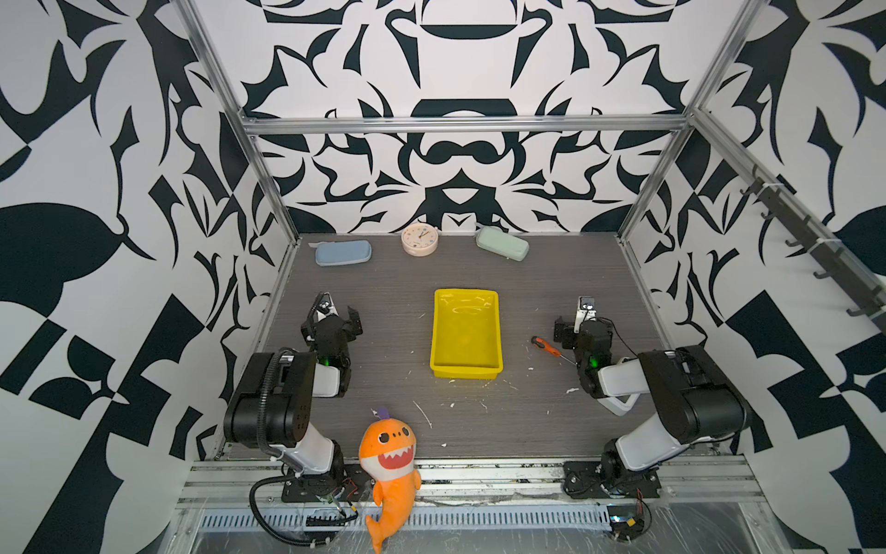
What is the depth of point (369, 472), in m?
0.713
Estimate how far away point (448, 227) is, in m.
1.248
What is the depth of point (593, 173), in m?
1.103
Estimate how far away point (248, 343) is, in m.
1.029
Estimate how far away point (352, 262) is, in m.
1.152
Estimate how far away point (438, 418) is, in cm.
85.5
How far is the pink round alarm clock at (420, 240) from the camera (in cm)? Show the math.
Endpoints: (400, 240), (439, 240)
Real size ≈ 13.1 cm
Size in the image = 439 - 400 = 39 px
Focal length ≈ 350 px
Depth = focal length × real size / size in the image = 350 × 13.1 / 39 = 117.6 cm
